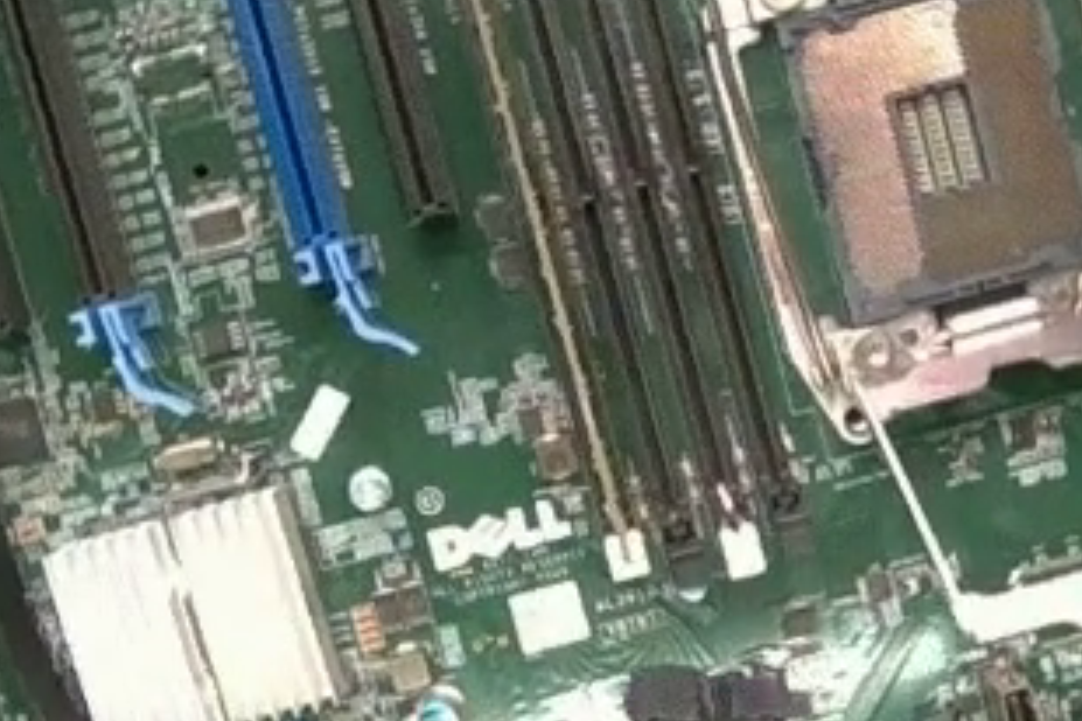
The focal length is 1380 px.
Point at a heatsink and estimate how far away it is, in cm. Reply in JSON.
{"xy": [194, 610], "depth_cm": 25.1}
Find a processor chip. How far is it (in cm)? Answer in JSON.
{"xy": [940, 138], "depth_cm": 26.1}
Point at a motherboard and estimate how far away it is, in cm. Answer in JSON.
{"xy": [512, 78], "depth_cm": 25.7}
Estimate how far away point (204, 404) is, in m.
0.258
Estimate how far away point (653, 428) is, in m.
0.257
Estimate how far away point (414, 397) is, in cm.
26.0
